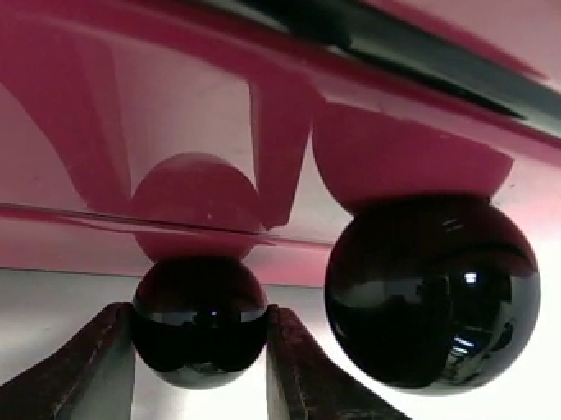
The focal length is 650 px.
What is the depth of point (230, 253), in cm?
14.4
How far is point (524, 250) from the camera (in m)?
0.09
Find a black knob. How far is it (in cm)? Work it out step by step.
Position in the image: (430, 284)
Edge pixels: (325, 295), (538, 295)
Size in pixels = 538 − 325 = 213 px
Real size ≈ 3.1 cm
Depth = focal length × real size / size in pixels = 650 × 3.1 / 213 = 9.5 cm
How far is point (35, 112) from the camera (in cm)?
7.0
